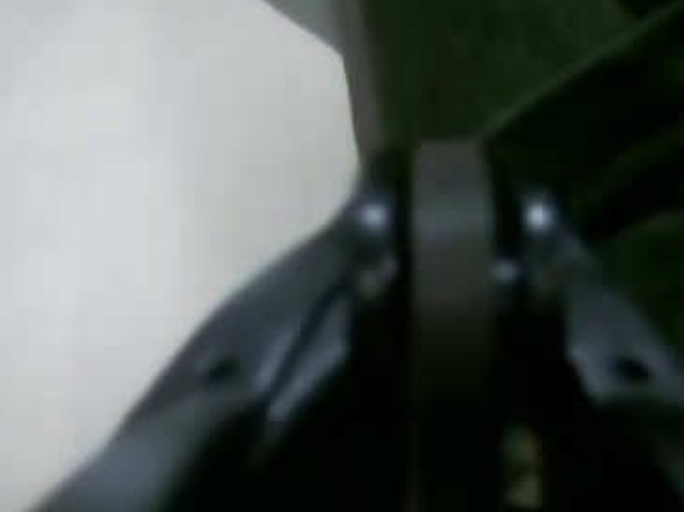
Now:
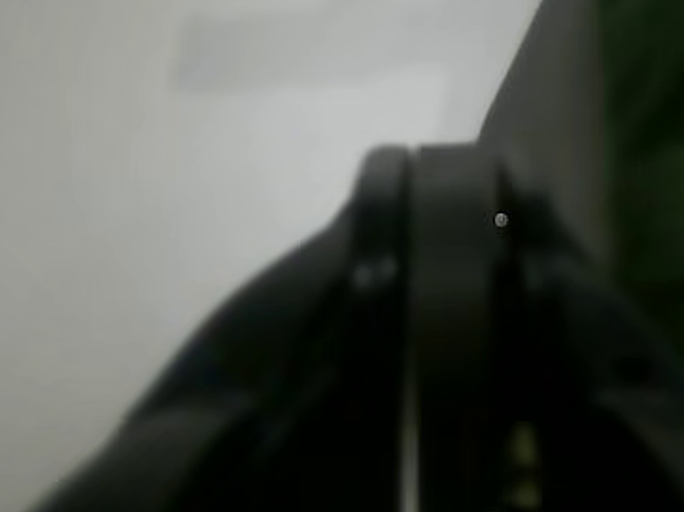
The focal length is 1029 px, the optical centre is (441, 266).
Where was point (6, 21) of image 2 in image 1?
out of view
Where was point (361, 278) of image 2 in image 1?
on the gripper
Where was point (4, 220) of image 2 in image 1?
out of view
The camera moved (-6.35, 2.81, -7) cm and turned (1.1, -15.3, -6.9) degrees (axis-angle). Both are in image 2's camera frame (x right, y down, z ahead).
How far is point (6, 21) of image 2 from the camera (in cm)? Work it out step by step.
Same point in image 1: out of view, so can't triangulate
Depth by eye ≈ 19.2 cm
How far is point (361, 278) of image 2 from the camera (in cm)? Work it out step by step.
Same point in image 1: it moves with the camera, so can't triangulate
Depth by eye ≈ 9.6 cm
